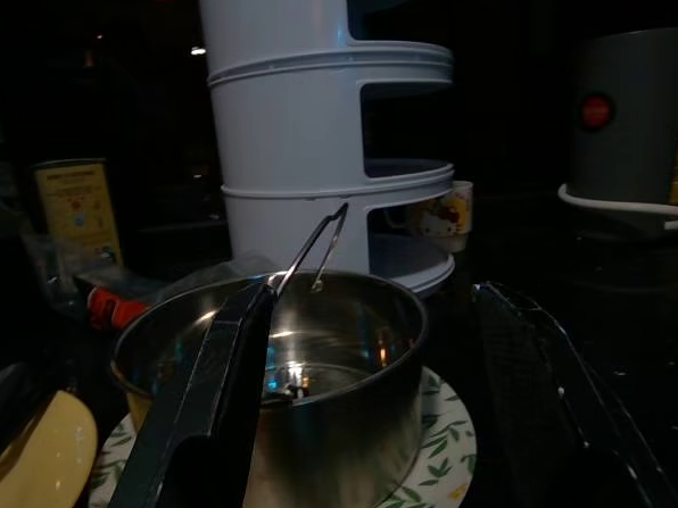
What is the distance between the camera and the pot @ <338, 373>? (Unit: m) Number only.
0.284

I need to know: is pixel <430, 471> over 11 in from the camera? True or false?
False.

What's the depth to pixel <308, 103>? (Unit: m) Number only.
0.361

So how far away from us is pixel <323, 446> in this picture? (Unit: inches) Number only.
6.9

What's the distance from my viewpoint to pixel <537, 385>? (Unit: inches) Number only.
3.1

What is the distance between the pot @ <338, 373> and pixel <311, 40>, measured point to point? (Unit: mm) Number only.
248

